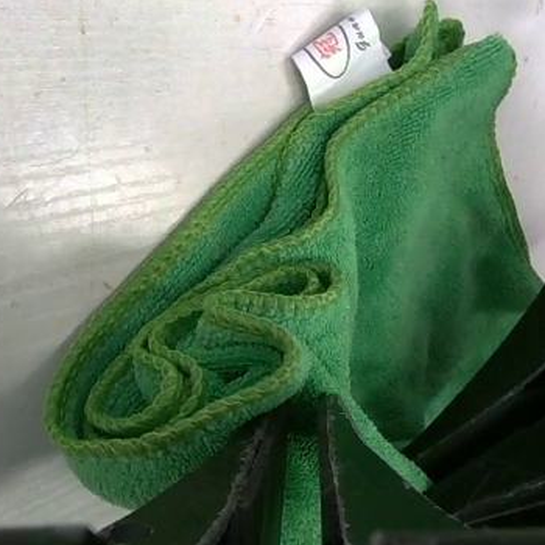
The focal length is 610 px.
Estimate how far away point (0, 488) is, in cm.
13.6
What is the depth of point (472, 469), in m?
0.164
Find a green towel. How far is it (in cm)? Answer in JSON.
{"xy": [352, 265], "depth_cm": 16.0}
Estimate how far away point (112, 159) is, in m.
0.130
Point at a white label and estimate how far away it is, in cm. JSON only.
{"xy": [343, 61], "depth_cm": 16.1}
